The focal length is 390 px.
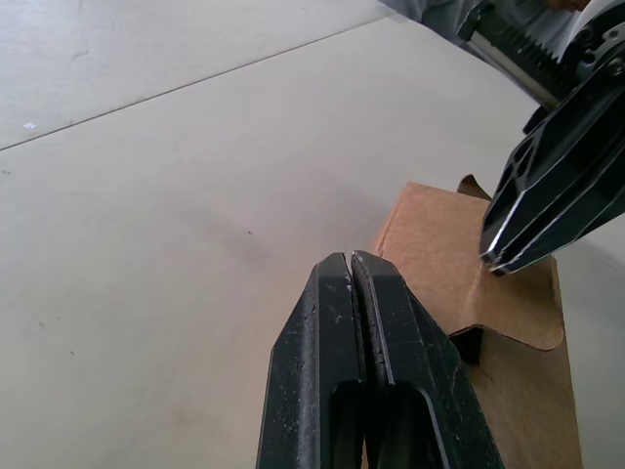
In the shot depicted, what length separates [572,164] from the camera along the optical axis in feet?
0.319

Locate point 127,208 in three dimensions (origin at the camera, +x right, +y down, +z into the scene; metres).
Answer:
(-0.086, -0.011, 0.178)

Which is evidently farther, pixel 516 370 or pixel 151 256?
pixel 151 256

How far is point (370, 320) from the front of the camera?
0.067 metres

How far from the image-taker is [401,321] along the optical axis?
65 mm

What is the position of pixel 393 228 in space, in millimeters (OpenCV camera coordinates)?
(25, -2, 123)

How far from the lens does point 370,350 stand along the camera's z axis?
0.207ft

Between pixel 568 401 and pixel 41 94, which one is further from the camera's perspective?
pixel 41 94

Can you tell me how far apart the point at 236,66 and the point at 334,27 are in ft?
0.572

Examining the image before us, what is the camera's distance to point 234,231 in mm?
188

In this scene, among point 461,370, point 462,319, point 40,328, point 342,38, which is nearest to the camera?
point 461,370

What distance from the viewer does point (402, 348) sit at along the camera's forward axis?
61 millimetres

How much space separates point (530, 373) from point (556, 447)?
18 mm

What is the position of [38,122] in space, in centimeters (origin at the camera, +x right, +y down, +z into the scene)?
(-14.0, -5.6, 19.5)

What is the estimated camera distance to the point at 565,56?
13.4cm

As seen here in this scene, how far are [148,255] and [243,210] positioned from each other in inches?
2.06

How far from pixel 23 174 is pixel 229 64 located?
170mm

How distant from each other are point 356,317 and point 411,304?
10 mm

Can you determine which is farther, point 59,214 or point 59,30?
point 59,30

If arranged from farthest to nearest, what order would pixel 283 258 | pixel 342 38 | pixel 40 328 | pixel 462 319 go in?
pixel 342 38, pixel 283 258, pixel 40 328, pixel 462 319

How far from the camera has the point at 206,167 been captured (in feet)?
0.693

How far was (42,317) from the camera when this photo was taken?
0.136m

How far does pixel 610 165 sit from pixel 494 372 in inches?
2.29
